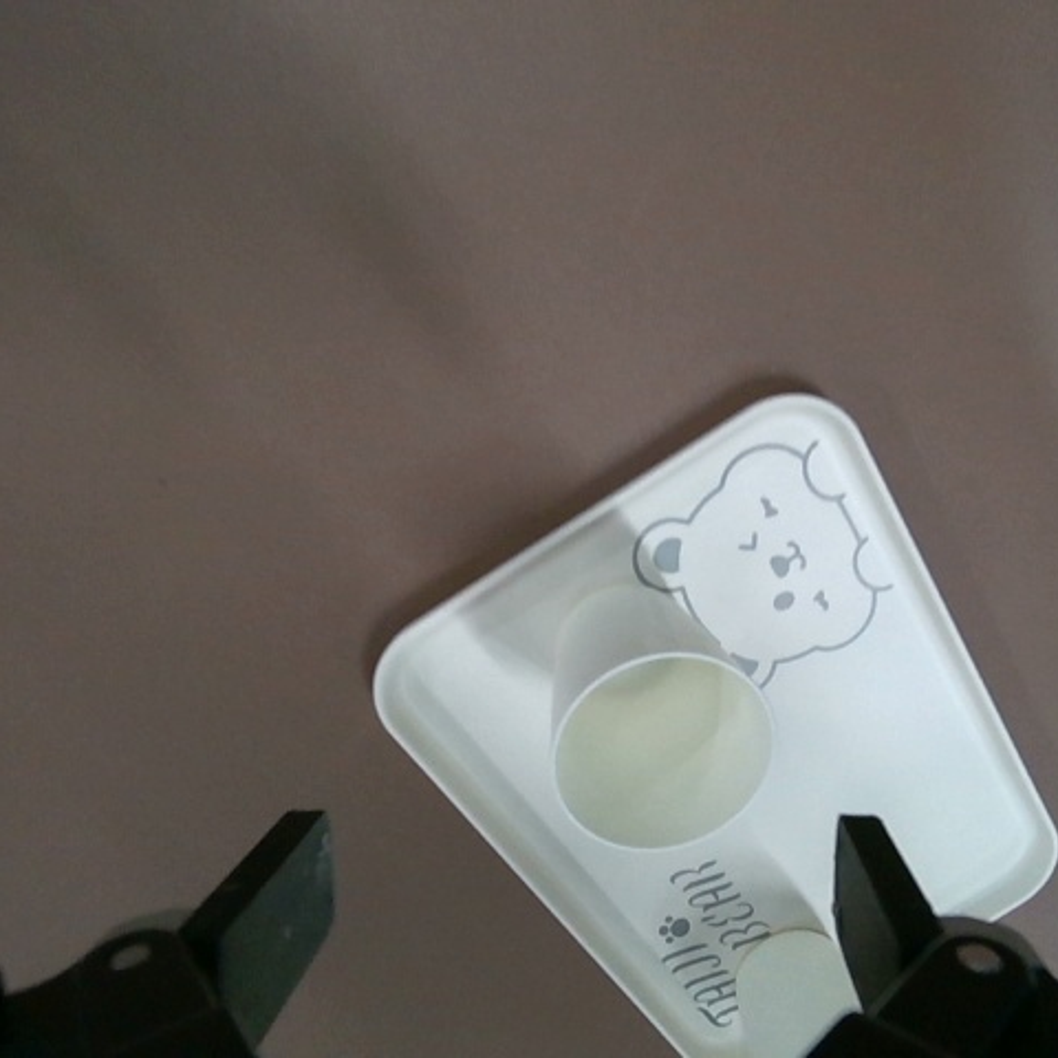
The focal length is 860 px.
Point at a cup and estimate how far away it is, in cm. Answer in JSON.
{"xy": [622, 710], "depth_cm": 35.6}
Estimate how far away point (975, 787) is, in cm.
41.7
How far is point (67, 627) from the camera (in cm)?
31.4
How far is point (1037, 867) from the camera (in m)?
0.432
